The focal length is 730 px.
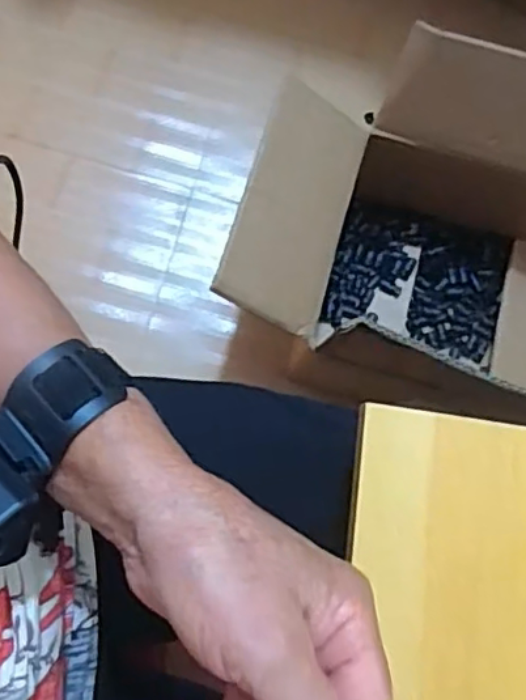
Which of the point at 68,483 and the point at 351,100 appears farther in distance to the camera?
the point at 351,100

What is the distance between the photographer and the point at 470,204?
0.917 metres

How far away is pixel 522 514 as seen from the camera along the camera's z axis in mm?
392

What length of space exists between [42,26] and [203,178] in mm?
311

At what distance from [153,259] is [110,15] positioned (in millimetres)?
354

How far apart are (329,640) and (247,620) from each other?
0.124 ft

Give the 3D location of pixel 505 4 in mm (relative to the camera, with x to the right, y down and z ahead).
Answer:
(325, -468, 959)

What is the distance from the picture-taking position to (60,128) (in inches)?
36.16

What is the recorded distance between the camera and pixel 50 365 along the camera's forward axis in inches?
11.44

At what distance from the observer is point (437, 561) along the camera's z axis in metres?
0.387

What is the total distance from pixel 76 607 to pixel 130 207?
24.91 inches

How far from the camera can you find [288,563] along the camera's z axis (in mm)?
264

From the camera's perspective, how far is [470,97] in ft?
2.342

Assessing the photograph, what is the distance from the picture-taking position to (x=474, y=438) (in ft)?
1.294

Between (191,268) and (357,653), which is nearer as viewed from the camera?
(357,653)

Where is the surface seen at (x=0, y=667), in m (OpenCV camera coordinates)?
(-0.106, 0.125, 0.300)

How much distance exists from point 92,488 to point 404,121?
596 mm

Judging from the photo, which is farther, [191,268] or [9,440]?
[191,268]

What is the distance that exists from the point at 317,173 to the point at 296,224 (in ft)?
0.198

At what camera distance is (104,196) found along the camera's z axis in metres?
0.922

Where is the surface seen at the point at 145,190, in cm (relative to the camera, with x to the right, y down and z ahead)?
(-15.5, -21.2, 92.9)
